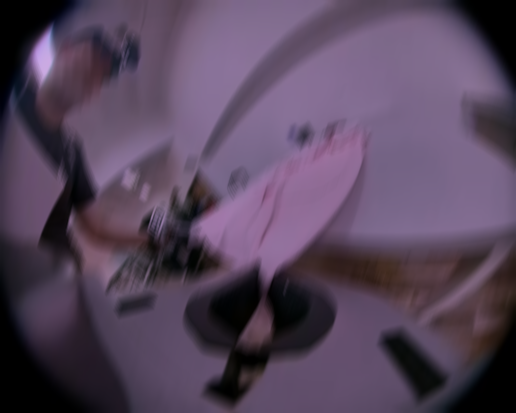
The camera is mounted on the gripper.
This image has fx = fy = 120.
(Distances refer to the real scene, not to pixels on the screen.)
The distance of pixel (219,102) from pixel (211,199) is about 2.78 m.
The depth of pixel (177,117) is 1.58 m.
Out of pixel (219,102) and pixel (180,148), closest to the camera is pixel (219,102).
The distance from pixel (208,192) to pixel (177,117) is 2.09 m.
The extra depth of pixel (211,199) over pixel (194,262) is 2.09 m.
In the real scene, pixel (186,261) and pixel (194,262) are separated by 0.15 m, point to point.
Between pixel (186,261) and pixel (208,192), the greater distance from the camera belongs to pixel (208,192).
